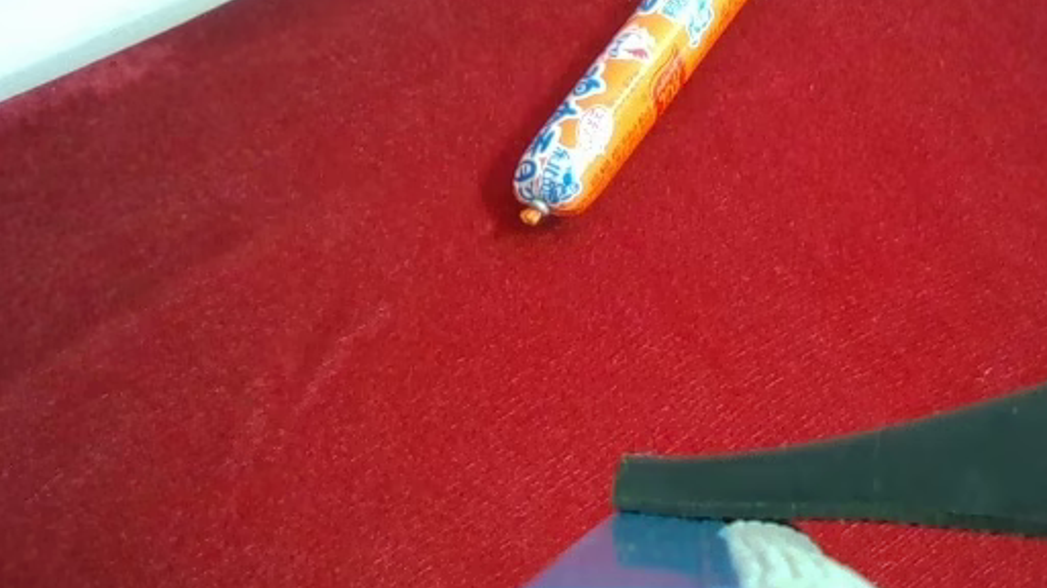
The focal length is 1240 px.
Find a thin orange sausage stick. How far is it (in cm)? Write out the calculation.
Location: (645, 74)
Endpoints: (609, 46), (674, 96)
Size in pixels = sqrt((674 - 609)**2 + (96 - 46)**2) = 82 px
True size ~ 2.8 cm
Depth = focal length * true size / size in pixels = 1240 * 2.8 / 82 = 42.3 cm
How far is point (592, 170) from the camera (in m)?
0.409
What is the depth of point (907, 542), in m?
0.419
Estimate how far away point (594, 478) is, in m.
0.396
